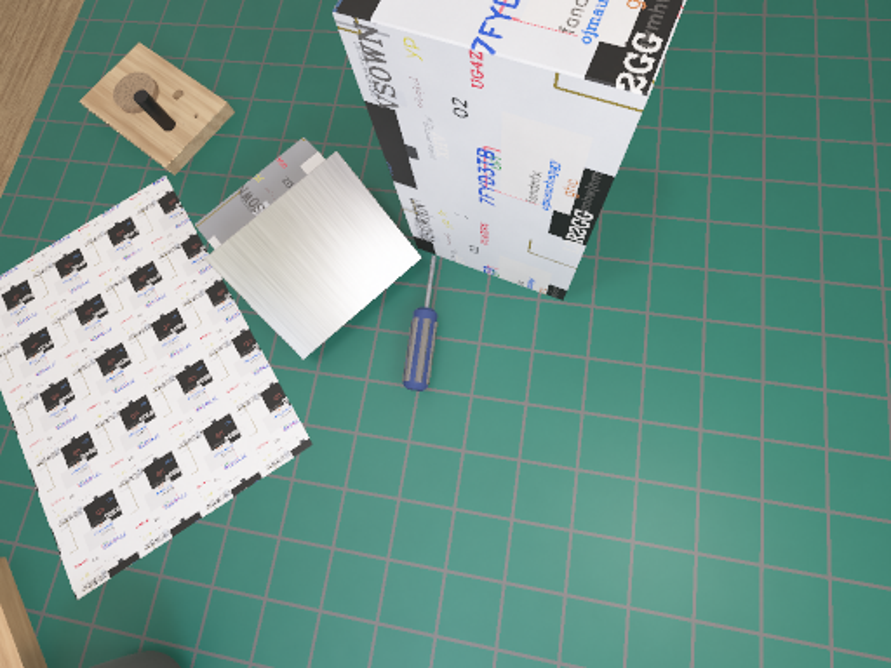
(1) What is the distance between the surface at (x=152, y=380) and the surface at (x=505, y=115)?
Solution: 36 centimetres
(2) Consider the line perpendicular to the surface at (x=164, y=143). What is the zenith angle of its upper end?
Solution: 0 degrees
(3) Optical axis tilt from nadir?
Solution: 16 degrees
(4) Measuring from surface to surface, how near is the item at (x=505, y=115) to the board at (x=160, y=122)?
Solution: 23 centimetres
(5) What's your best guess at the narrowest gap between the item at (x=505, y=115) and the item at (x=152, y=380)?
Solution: 16 centimetres
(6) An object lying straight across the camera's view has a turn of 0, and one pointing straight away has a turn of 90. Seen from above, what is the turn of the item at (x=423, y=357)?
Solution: 83 degrees
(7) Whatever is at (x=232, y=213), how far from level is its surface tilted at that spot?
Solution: 0 degrees
